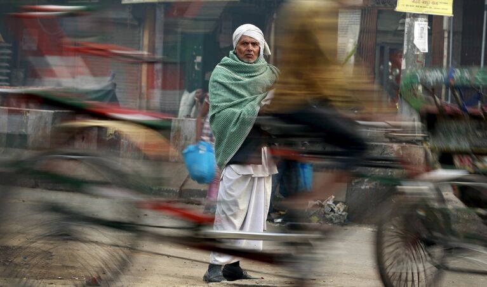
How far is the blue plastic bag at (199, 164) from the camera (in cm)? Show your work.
Opposite edges: (200, 140), (200, 183)
Real size ≈ 29.3 cm
Size in the image = 183 - 140 = 43 px
Focal length ≈ 1560 px
Depth = focal length × real size / size in the image = 1560 × 29.3 / 43 = 1063.0 cm
